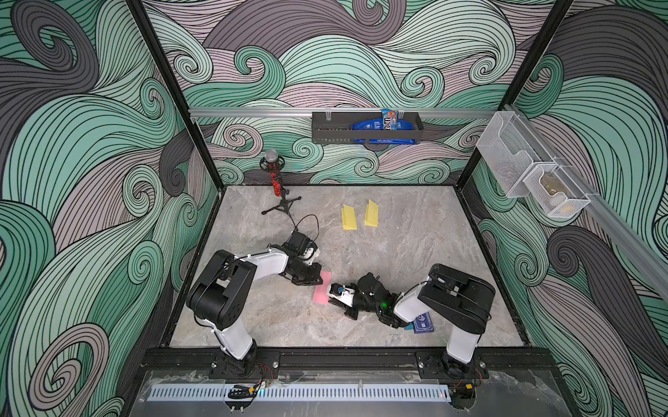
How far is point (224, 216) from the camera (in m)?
1.12
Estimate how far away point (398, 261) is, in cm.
97.7
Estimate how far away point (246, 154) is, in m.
1.14
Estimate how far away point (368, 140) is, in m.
0.91
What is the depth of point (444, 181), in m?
1.26
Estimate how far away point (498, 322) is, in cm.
82.9
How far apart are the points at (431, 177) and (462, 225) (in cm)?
28.8
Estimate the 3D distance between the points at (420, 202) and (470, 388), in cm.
70.0
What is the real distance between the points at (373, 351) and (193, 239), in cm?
80.7
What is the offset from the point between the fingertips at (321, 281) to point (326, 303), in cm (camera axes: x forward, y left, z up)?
-5.3, -1.8, -5.9
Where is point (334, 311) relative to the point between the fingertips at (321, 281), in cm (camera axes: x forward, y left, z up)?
-6.1, -4.8, -8.1
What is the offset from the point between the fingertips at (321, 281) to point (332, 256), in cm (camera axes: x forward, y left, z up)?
7.3, -4.3, 7.6
